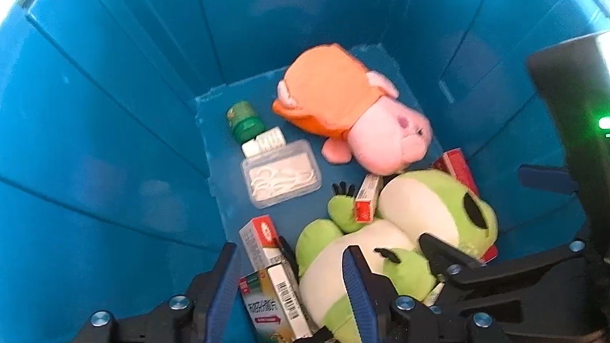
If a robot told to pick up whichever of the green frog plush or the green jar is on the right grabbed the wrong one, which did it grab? the green jar
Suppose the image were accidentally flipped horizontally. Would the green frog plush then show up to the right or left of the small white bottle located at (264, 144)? left
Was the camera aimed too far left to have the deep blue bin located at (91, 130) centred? no
